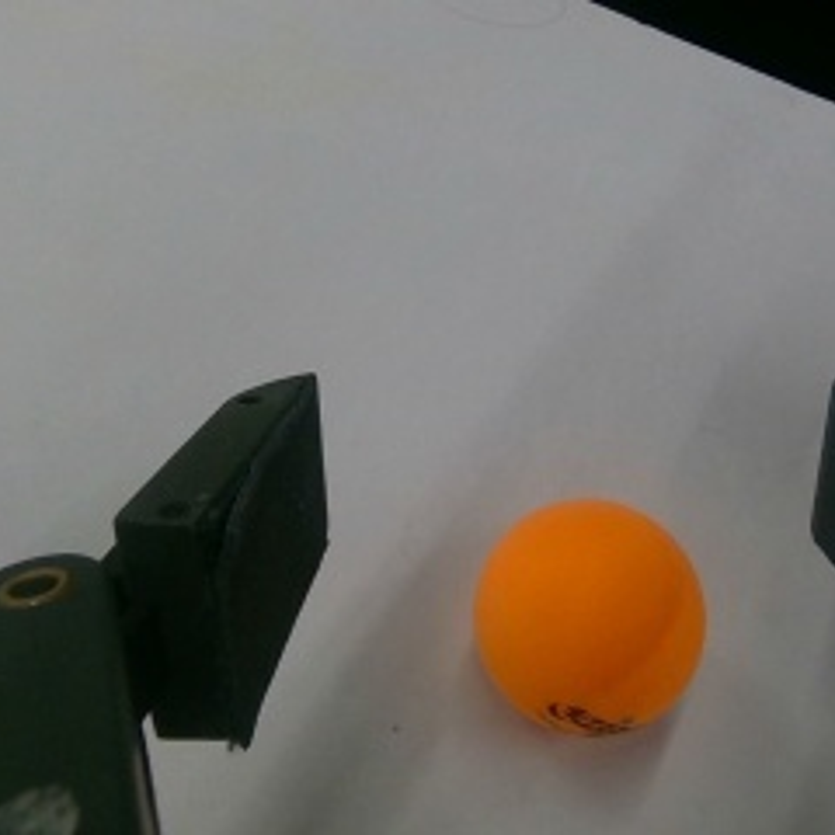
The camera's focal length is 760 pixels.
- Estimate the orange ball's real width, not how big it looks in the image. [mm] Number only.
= 38
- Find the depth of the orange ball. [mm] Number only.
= 116
